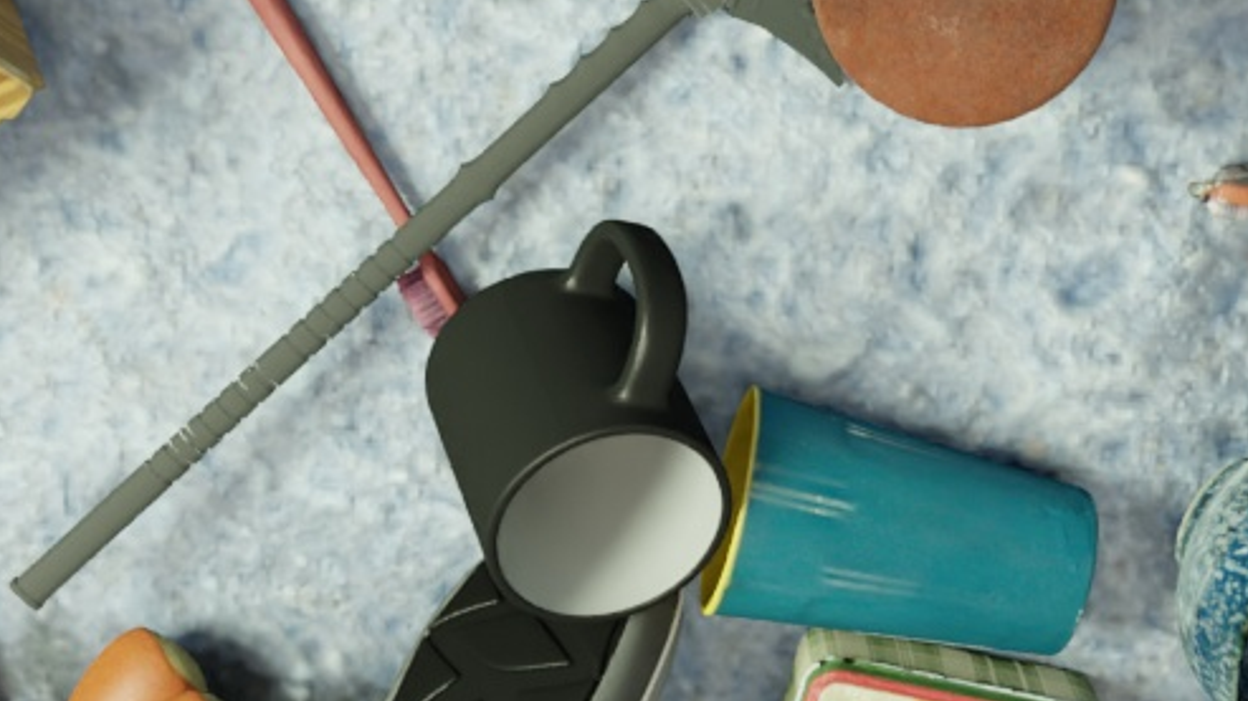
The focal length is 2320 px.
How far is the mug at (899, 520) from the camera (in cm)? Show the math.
Edge pixels: (730, 500), (1095, 565)
Physical size: about 12.4 cm
Apparent size = sqrt((1095 - 730)^2 + (565 - 500)^2) = 371 px
Distance from the camera = focal length * physical size / apparent size = 2320 * 12.4 / 371 = 77.5 cm
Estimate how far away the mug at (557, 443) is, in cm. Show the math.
Edge pixels: (534, 270), (621, 616)
Physical size: about 11.2 cm
Apparent size = sqrt((621 - 534)^2 + (616 - 270)^2) = 357 px
Distance from the camera = focal length * physical size / apparent size = 2320 * 11.2 / 357 = 72.8 cm
